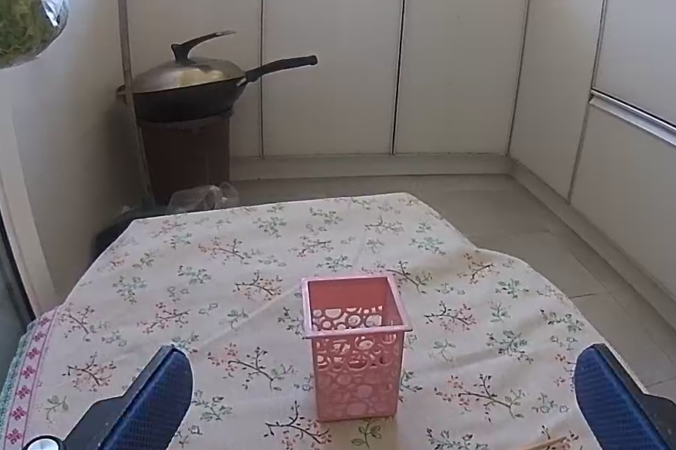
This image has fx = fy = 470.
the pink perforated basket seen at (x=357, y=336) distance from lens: 33.0cm
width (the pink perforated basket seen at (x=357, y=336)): 6.7cm
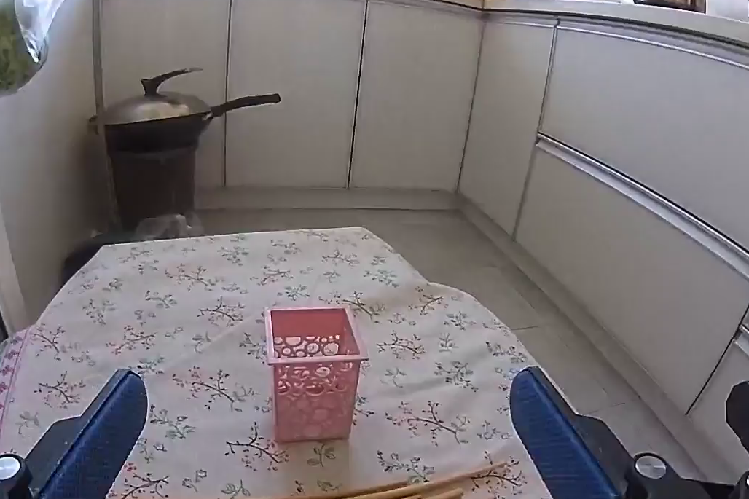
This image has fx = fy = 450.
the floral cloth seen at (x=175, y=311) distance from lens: 52.0cm
